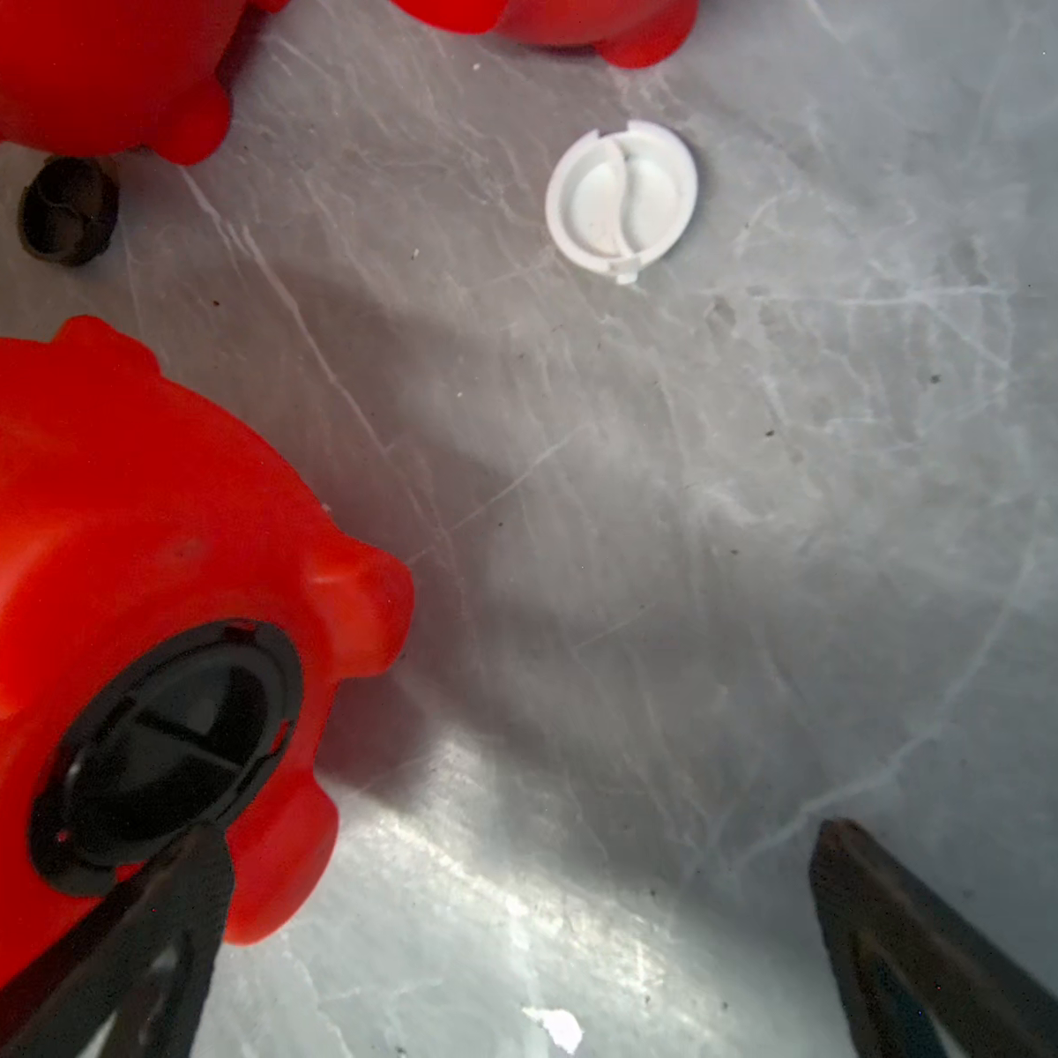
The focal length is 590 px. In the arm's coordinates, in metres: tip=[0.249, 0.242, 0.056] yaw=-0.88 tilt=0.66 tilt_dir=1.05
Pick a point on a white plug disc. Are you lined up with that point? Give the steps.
White plug disc: pixel (621, 197)
Spot straight below the gripper: (574, 781)
Error right in the picture ≈ 0.013 m
Error up in the picture ≈ 0.130 m
Picture right, in the arm's axes = (cos(yaw), sin(yaw)) = (cos(-0.88), sin(-0.88)) = (0.637, -0.771)
Picture up, in the arm's axes = (-sin(yaw), cos(yaw)) = (0.771, 0.637)
Move = error right × picture right + error up × picture up = 0.013 × (0.637, -0.771) + 0.130 × (0.771, 0.637) = (0.109, 0.073) m
Goal = tip + move = (0.249, 0.242) + (0.109, 0.073) = (0.358, 0.315) m
Distance to move = √(0.109² + 0.073²) = 0.131 m
Lined up (within 0.02 m)? 0.131 ≥ 0.02, so no
